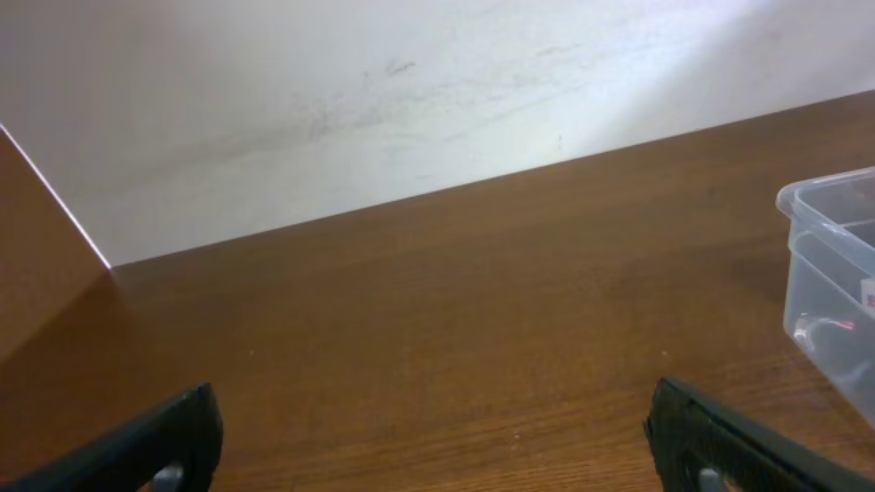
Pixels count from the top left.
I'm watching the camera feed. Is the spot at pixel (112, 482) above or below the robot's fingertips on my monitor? Below
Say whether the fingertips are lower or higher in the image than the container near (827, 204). Lower
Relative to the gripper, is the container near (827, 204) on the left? Nope
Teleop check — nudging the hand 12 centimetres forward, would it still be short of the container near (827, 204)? Yep
